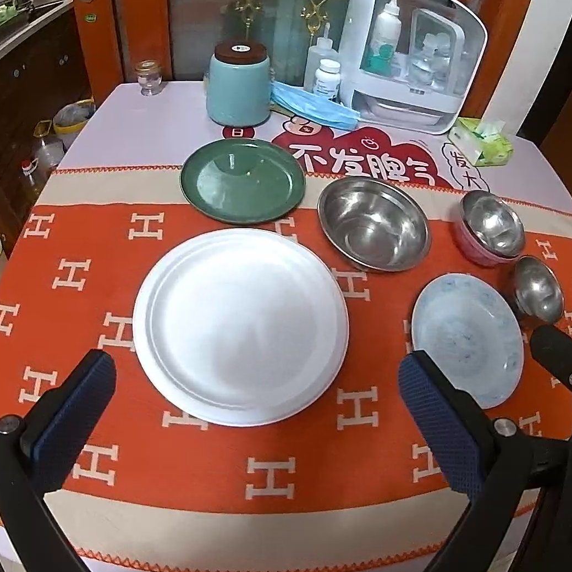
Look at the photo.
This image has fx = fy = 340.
- the teal canister depth (from camera) (cm): 50.4
- camera range to the blue face mask (cm): 57.7
- width of the green plate @ x=242, y=180 (cm): 17.9
- estimated width of the large white plate @ x=241, y=328 (cm): 23.1
- closer: the green plate @ x=242, y=180 or the pale blue plate @ x=468, y=339: pale blue plate
- farther object (the tissue pack | the large steel bowl @ x=373, y=223): tissue pack
